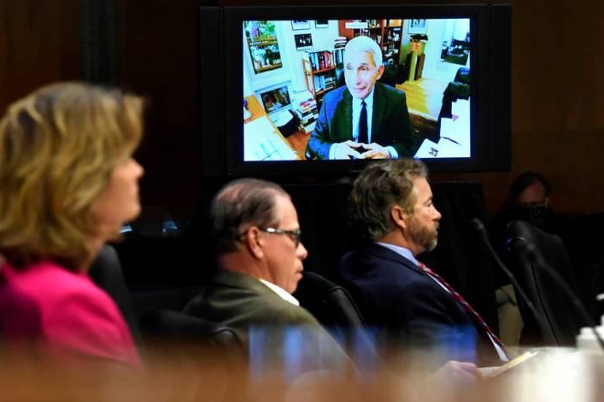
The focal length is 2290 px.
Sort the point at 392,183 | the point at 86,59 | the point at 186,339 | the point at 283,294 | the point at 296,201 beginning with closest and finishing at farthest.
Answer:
the point at 186,339 < the point at 283,294 < the point at 392,183 < the point at 296,201 < the point at 86,59

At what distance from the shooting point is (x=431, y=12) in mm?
10165

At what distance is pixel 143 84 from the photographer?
1208 cm

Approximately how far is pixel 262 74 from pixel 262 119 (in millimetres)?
201

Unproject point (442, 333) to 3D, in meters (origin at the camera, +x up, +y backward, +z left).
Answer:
(-0.34, -5.86, -0.36)

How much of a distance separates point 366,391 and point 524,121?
451 inches

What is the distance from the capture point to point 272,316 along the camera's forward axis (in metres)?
4.43

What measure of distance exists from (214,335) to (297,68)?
6.67 m

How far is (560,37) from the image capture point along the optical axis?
12.0 m

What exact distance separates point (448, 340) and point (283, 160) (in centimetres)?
436

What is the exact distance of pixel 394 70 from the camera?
10.2 metres

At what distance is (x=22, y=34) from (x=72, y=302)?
353 inches

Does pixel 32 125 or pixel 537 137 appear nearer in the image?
pixel 32 125

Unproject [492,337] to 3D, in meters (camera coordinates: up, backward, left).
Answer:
(-0.37, -6.20, -0.52)

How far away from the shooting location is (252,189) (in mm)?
5043

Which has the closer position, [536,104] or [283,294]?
[283,294]

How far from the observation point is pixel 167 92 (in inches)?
477

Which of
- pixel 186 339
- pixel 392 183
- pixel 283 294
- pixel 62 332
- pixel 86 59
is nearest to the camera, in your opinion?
pixel 62 332

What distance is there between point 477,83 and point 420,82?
26 cm

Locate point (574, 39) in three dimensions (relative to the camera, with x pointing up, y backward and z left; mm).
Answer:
(843, -11962, -1422)

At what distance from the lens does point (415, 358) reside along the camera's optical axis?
1095mm

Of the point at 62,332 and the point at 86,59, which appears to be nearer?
the point at 62,332

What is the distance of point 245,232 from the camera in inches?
193
